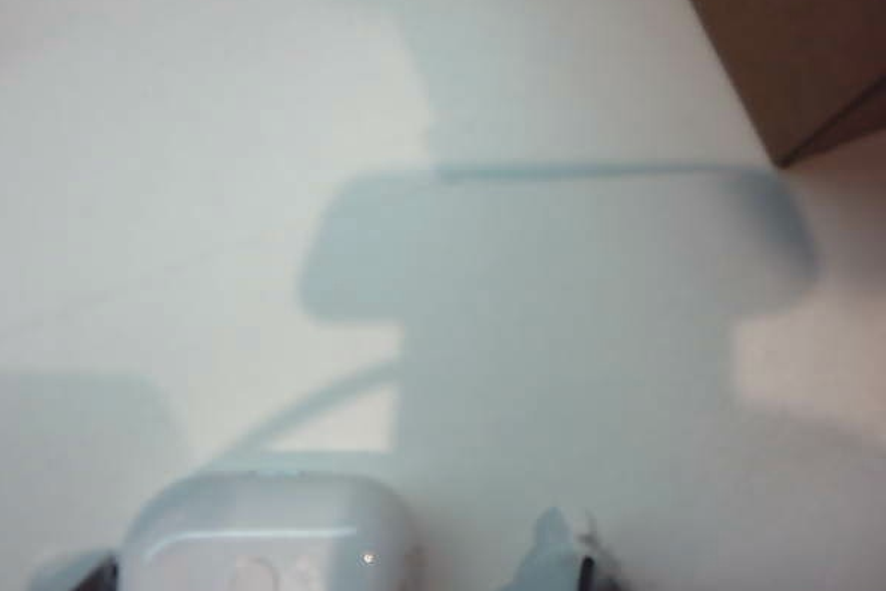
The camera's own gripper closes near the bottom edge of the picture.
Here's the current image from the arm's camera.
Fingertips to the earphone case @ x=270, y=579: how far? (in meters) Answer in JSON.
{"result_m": 0.015}
